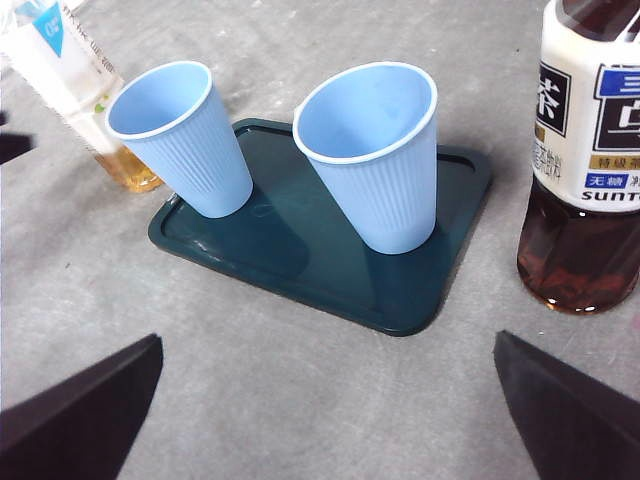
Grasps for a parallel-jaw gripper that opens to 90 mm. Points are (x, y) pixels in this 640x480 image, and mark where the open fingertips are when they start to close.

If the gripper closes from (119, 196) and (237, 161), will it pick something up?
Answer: No

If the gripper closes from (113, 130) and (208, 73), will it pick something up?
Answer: No

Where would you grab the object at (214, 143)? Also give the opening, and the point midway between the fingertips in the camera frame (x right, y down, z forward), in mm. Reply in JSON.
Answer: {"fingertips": [[128, 160], [229, 95]], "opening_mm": 90, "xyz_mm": [-112, -84, 343]}

